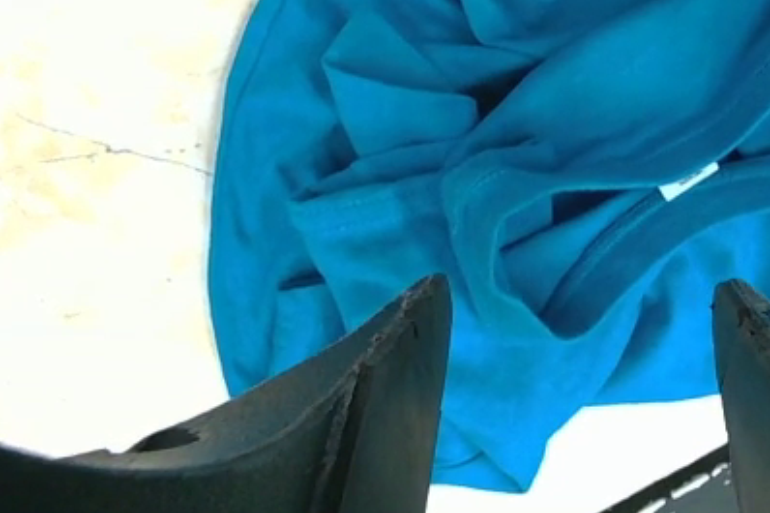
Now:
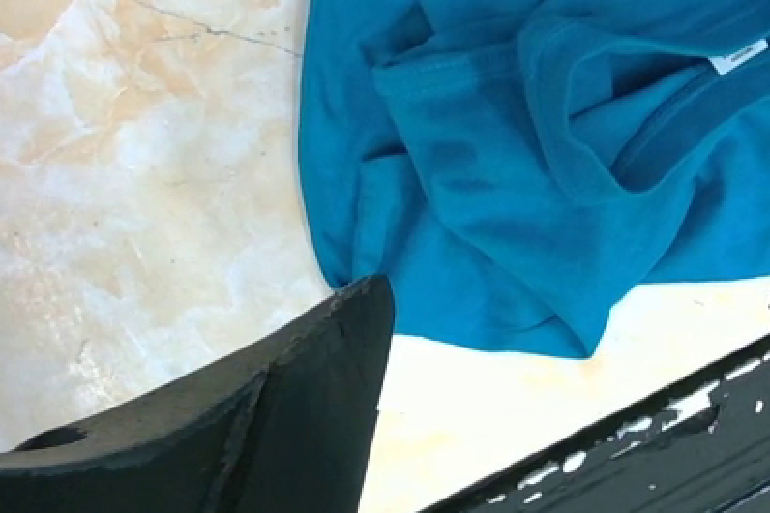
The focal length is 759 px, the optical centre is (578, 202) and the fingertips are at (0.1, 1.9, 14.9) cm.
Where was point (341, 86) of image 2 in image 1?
[256, 208]
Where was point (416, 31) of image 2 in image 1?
[341, 149]
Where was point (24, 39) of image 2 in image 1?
out of view
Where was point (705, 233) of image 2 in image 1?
[651, 354]
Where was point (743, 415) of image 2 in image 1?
out of view
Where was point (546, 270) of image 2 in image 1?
[476, 410]
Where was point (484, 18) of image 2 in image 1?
[412, 143]
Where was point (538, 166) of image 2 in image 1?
[466, 307]
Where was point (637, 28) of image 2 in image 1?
[580, 146]
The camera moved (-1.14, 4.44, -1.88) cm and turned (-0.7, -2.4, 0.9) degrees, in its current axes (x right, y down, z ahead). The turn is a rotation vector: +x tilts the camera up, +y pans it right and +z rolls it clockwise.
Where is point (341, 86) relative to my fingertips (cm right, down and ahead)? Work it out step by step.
Match in image 1: (256, 208)
Lens distortion: small
Without the rotation = (256, 208) rotated by (0.7, 2.4, -0.9) degrees = (293, 203)
Shift in y = 203 - 86 = 117 px
Pixels from centre = 203 - 202 = 1 px
Depth = (focal length * move down - pixels from centre * move ahead) / shift = (759 * 4.44 - 1 * (-1.88)) / 117 = (3369.96 - (-1.88)) / 117 = 3371.84 / 117 = 28.8 cm
Right of the camera = (x - centre x) * depth / focal length = (341 - 578) * 28.8 / 759 = -9.0 cm
Down from the camera = (y - centre y) * depth / focal length = (86 - 202) * 28.8 / 759 = -4.4 cm
Offset = (right, down, depth) - fingertips = (-9.0, -4.4, 28.8) - (0.1, 1.9, 14.9) = (-9.1, -6.3, 13.9) cm
If I closed now, would that point be between the fingertips? no
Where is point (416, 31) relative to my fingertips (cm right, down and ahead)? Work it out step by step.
Match in image 1: (341, 149)
Lens distortion: small
Without the rotation = (341, 149) rotated by (0.7, 2.4, -0.9) degrees = (374, 144)
Shift in y = 144 - 31 = 113 px
Pixels from centre = 144 - 202 = -58 px
Depth = (focal length * move down - pixels from centre * move ahead) / shift = (759 * 4.44 - (-58) * (-1.88)) / 113 = (3369.96 - 109.04) / 113 = 3260.92 / 113 = 28.9 cm
Right of the camera = (x - centre x) * depth / focal length = (416 - 578) * 28.9 / 759 = -6.2 cm
Down from the camera = (y - centre y) * depth / focal length = (31 - 202) * 28.9 / 759 = -6.5 cm
Offset = (right, down, depth) - fingertips = (-6.2, -6.5, 28.9) - (0.1, 1.9, 14.9) = (-6.3, -8.4, 14.0) cm
If I closed now, would that point be between the fingertips? no
